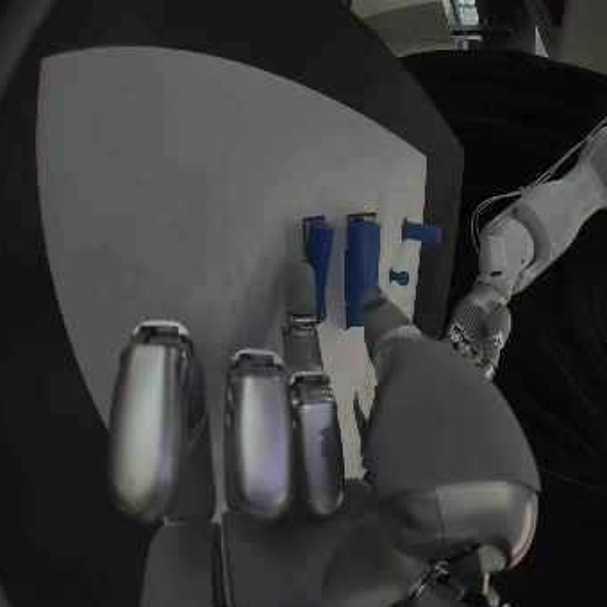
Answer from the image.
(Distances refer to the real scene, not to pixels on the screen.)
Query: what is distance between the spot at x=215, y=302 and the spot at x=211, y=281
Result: 9 mm
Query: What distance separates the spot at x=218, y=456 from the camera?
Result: 127 mm
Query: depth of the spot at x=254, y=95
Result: 110 mm
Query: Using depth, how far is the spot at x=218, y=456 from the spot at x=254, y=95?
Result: 159 mm
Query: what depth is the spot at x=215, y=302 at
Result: 115 mm
